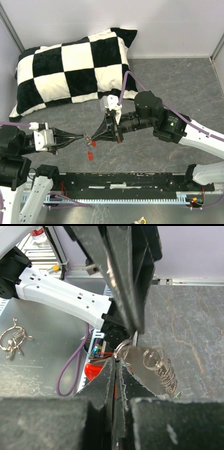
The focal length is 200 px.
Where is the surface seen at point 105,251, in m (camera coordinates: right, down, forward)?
(-0.005, -0.064, 0.149)

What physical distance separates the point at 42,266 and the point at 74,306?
46.3 centimetres

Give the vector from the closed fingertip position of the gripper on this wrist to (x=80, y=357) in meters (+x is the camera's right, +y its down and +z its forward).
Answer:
(-0.086, 0.036, 0.398)

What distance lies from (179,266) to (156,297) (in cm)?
15.0

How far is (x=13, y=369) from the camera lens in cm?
56.4

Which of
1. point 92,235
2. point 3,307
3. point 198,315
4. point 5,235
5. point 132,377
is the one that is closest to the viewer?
point 132,377

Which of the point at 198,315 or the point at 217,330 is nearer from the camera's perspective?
the point at 217,330

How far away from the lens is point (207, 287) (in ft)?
2.001

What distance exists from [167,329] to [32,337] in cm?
39.5

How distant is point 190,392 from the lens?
45.6 centimetres

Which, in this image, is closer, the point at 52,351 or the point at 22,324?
the point at 52,351

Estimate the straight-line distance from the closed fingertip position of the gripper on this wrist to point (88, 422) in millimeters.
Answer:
113

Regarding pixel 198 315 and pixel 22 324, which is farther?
pixel 22 324

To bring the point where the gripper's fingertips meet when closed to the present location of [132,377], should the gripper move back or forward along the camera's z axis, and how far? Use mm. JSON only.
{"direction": "back", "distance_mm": 47}

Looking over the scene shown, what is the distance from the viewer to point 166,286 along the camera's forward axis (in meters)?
0.638

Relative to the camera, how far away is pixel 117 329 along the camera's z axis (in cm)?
42.4

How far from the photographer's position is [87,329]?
0.584 meters

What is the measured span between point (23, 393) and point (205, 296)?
574 millimetres

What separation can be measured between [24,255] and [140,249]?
339 mm

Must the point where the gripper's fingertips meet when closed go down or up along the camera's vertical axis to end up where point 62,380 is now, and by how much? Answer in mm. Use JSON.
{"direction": "down", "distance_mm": 93}

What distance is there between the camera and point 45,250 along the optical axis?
2.768 feet

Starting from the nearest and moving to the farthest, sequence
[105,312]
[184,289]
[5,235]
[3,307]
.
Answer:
[5,235] → [105,312] → [184,289] → [3,307]

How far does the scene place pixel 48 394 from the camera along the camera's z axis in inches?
19.99

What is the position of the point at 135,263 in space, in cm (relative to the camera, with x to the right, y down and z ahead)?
(2.0, -6.3, 17.0)

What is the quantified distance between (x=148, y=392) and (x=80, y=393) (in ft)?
0.090

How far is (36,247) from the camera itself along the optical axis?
2.836 ft

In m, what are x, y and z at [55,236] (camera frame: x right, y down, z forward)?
(-0.179, -0.320, 0.643)
